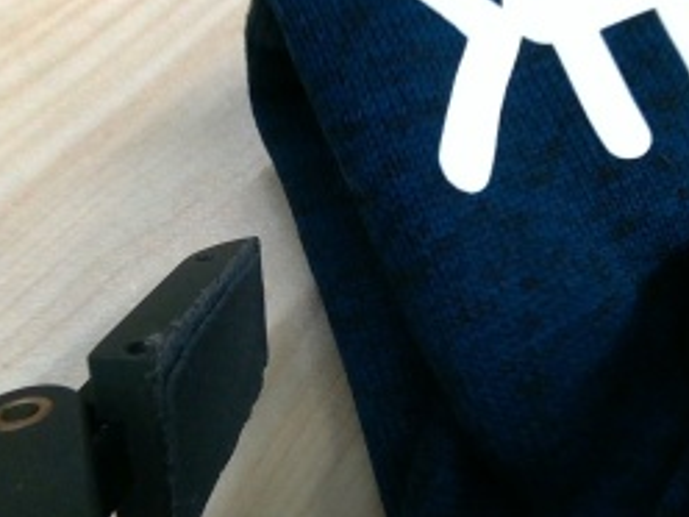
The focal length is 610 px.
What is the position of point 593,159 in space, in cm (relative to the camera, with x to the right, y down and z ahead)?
(4.1, -1.6, 9.4)

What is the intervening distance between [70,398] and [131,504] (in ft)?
0.044

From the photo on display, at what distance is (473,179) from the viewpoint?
0.295 ft

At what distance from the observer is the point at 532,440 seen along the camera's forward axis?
0.078 metres

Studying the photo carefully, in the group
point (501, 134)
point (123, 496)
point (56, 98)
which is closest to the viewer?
point (123, 496)

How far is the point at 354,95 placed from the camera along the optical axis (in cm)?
9.1

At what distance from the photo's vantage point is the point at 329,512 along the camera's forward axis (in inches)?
4.43

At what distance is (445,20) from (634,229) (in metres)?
0.044

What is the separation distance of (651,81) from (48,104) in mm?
119

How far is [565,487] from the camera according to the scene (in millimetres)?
81

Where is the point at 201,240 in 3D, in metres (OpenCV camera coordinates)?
(-0.028, -0.004, 0.126)

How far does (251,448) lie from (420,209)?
59 mm

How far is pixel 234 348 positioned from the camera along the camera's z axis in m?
0.086

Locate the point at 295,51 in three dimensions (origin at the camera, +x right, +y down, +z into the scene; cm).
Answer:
(-0.7, -3.1, 9.2)

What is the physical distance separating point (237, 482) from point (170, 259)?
0.145 ft

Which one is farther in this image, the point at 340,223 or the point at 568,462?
the point at 340,223

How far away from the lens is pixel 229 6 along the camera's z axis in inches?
5.61

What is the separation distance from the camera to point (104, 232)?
125 millimetres

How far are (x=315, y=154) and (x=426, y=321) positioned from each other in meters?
0.042

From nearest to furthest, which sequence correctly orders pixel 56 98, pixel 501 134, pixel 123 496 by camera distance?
pixel 123 496 < pixel 501 134 < pixel 56 98

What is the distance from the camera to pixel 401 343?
0.317 feet

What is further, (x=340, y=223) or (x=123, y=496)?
(x=340, y=223)
